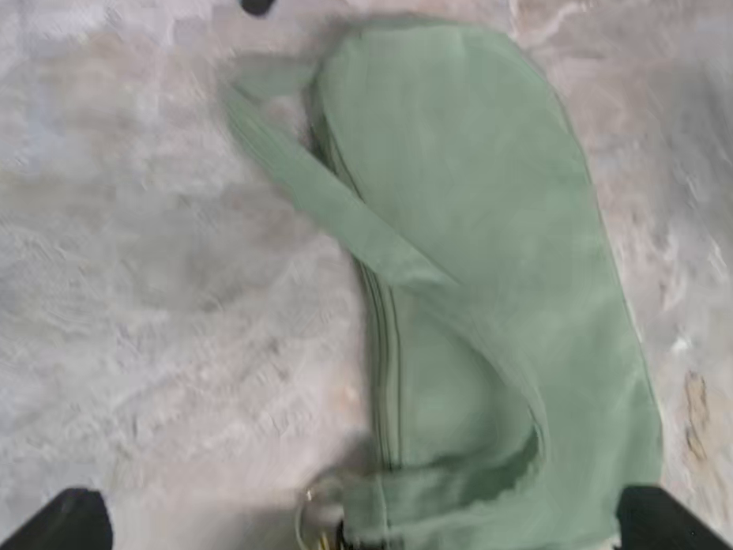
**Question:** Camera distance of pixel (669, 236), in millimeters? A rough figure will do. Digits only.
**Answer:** 344

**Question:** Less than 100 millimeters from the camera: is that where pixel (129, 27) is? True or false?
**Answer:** false

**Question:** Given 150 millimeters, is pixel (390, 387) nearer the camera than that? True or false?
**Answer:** false

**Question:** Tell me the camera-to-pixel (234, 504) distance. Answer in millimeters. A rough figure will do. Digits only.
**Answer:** 242

